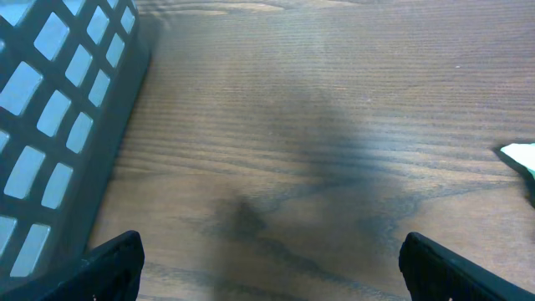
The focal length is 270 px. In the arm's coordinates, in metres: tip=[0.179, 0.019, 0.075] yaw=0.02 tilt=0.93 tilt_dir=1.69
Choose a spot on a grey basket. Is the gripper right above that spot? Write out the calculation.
Grey basket: pixel (75, 51)
Going straight down, the gripper lands at: (284, 264)
Offset right in the image ~ -0.119 m
Offset up in the image ~ 0.114 m
Image right, in the arm's axes = (cos(yaw), sin(yaw)) = (cos(0.02), sin(0.02)) = (1.000, 0.020)
Image up, in the arm's axes = (-sin(yaw), cos(yaw)) = (-0.020, 1.000)
Move = offset right * image right + offset up * image up = -0.119 * (1.000, 0.020) + 0.114 * (-0.020, 1.000) = (-0.121, 0.112) m
New position = tip + move = (0.179, 0.019) + (-0.121, 0.112) = (0.058, 0.131) m
Distance to move = sqrt((-0.121)**2 + 0.112**2) = 0.165 m
Lined up (within 0.02 m)? 0.165 >= 0.02, so no
